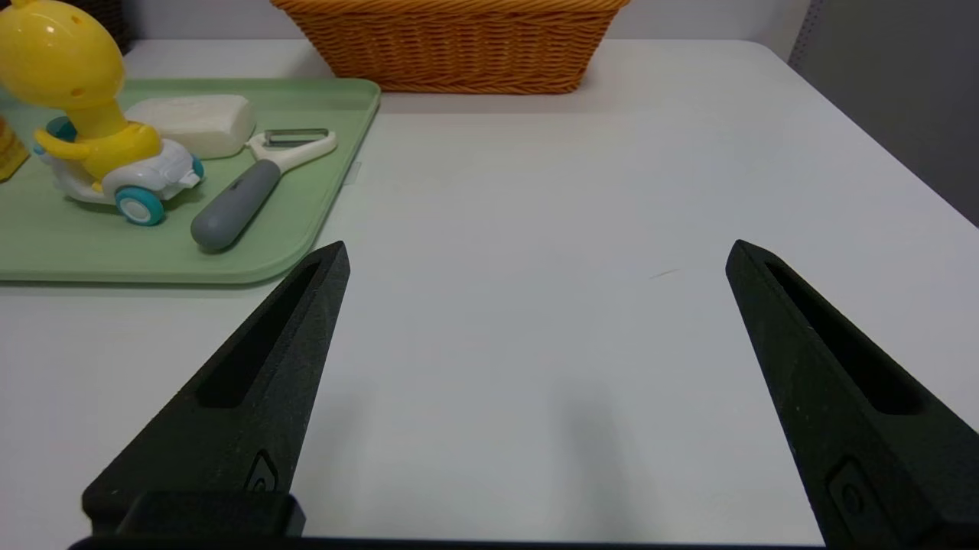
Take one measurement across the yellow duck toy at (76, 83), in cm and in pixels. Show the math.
Physical size ≈ 4.7 cm
Endpoints: (41, 106), (121, 55)
Apparent size = √((121 − 41)² + (106 − 55)²) = 95 px
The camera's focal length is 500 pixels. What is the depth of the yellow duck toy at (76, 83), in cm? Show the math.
Distance = focal length × physical size ÷ apparent size = 500 × 4.7 ÷ 95 = 24.7 cm
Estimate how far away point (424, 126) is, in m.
0.404
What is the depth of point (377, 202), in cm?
32.5
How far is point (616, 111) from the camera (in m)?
0.424
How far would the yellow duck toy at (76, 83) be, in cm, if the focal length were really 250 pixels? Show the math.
Distance = focal length × physical size ÷ apparent size = 250 × 4.7 ÷ 95 = 12.4 cm
